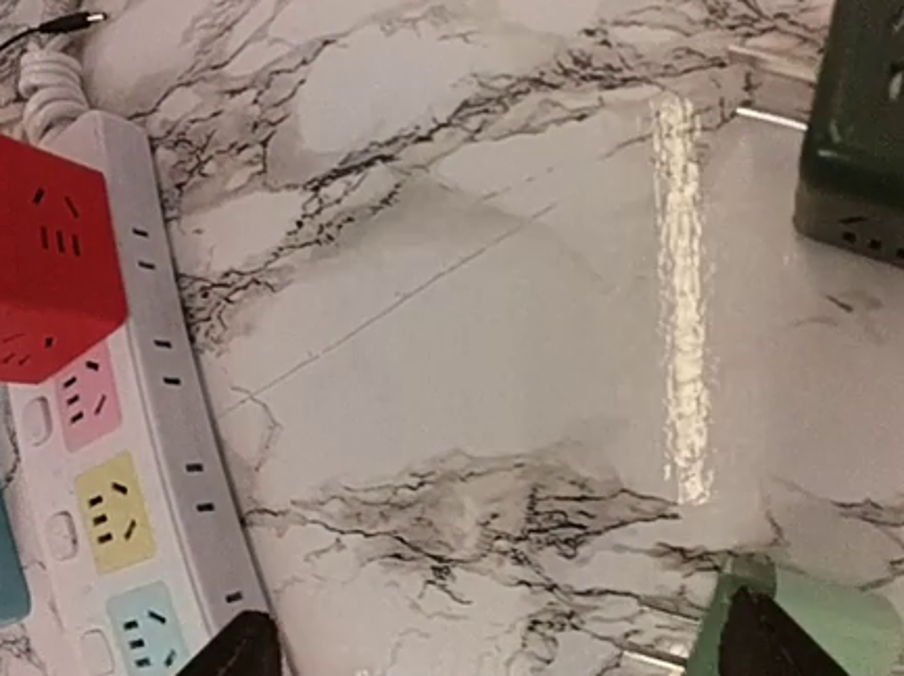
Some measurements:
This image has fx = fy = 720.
- Moving the long white power strip which way, left or right, would make it more off-centre in the picture?
(A) right
(B) left
- B
- After mirroring the image horizontally, which of the two has the smaller x coordinate, the red cube near (5, 278) or the long white power strip?
(A) the long white power strip
(B) the red cube
- A
- Starting a slow downward pan at the top of the picture, which would a viewer see before the other: the long white power strip or the red cube near (5, 278)?
(A) the red cube
(B) the long white power strip
- A
- If a horizontal line sweeps down the photo from its top edge, which would it touch first, the long white power strip or the red cube near (5, 278)?
(A) the red cube
(B) the long white power strip
- A
- Were the red cube near (5, 278) moved across to the gripper's other side, would it appear right of the gripper in the image?
(A) no
(B) yes
- B
